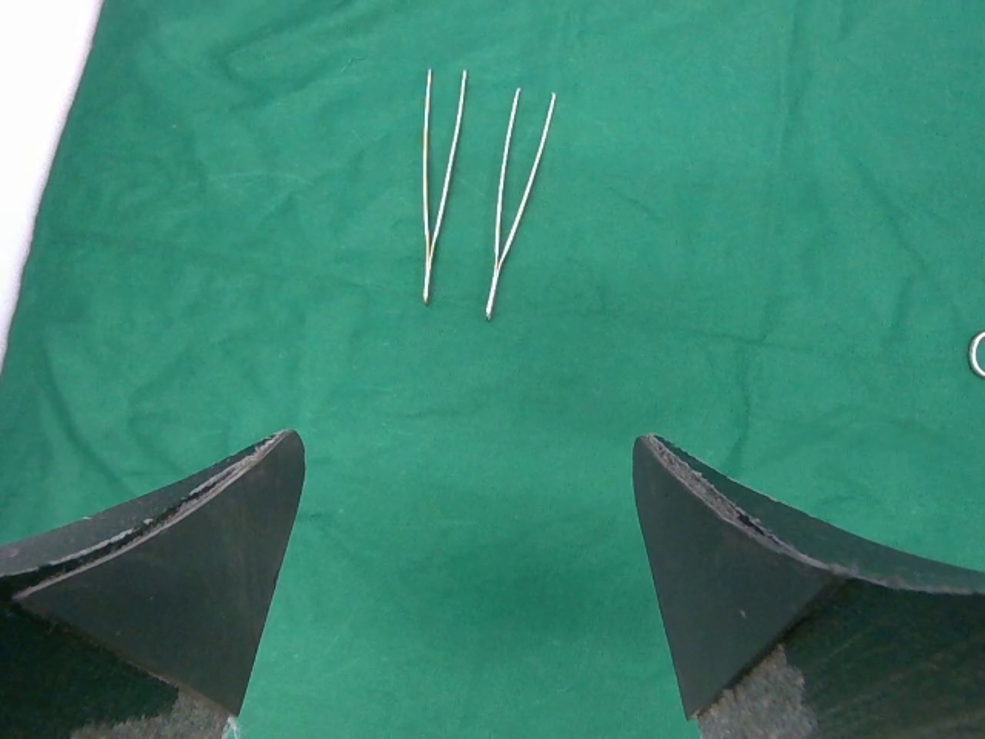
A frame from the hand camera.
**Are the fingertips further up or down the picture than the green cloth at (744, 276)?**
Down.

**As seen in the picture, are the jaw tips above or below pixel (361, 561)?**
Above.

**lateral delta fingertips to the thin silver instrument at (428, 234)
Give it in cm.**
Left by 3.2 centimetres.

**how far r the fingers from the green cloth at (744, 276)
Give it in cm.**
23.7 centimetres.

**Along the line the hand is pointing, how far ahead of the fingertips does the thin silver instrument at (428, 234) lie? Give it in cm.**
19.4 centimetres.

